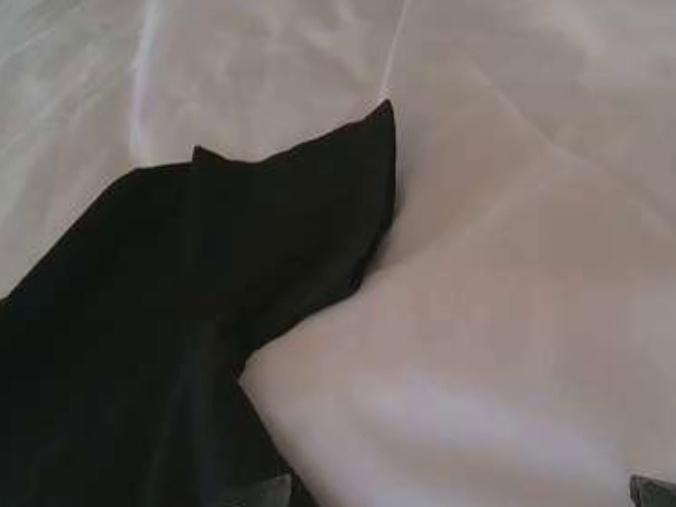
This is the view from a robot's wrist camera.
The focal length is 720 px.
please estimate depth for the point at (620, 456) -> It's 219 millimetres away.
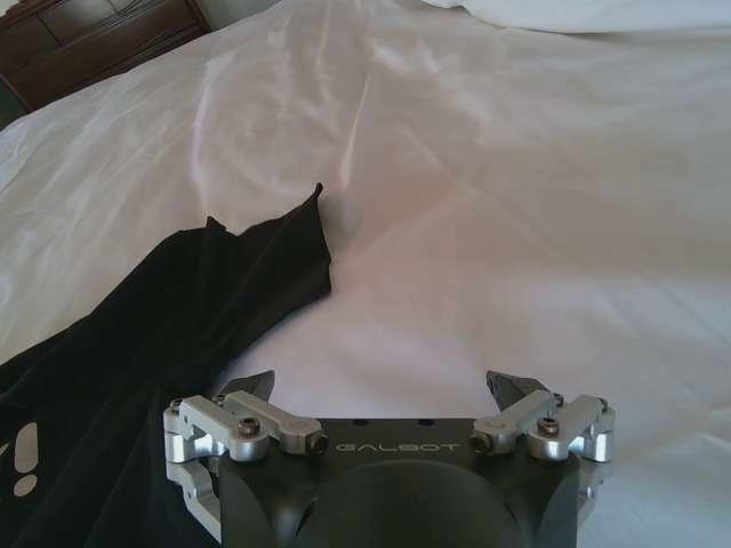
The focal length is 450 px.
please estimate depth for the point at (307, 30) -> It's 801 millimetres away.
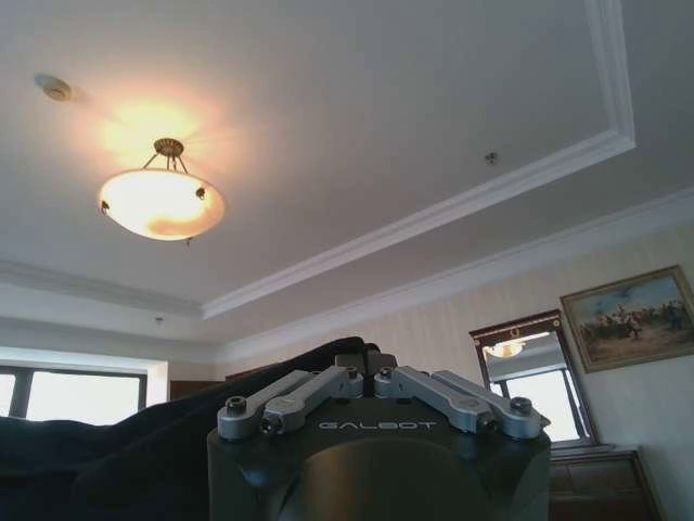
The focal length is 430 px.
please estimate depth for the point at (444, 178) -> It's 2763 millimetres away.
